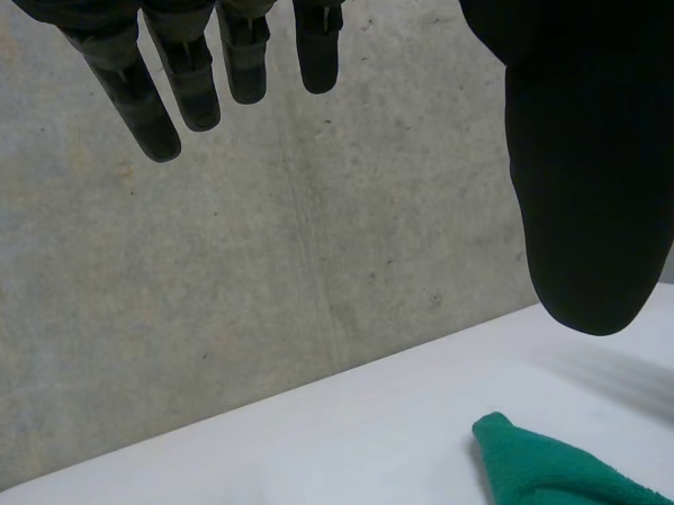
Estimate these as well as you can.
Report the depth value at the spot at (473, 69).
80.9 centimeters or so.

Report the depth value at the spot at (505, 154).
84.8 centimeters or so.

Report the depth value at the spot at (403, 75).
76.7 centimeters or so.

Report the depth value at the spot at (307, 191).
73.1 centimeters or so.

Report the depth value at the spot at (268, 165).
70.7 centimeters or so.

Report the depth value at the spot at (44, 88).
60.1 centimeters or so.

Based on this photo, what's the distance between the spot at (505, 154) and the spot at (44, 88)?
Estimated: 76.9 centimeters.

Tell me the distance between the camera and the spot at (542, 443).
Roughly 38.7 centimeters.

